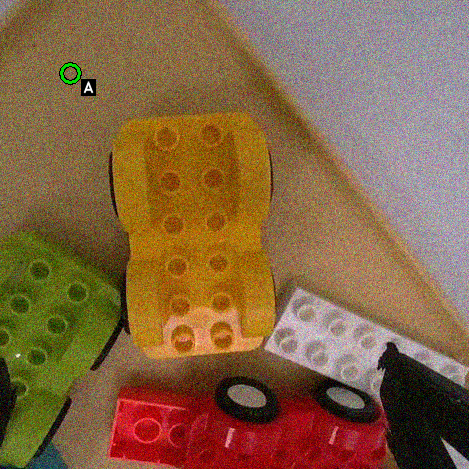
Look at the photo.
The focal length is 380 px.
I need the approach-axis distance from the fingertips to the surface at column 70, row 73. 9.7 centimeters.
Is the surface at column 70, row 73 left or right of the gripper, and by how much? Left by 5.1 centimeters.
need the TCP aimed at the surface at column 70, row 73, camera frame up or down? Up.
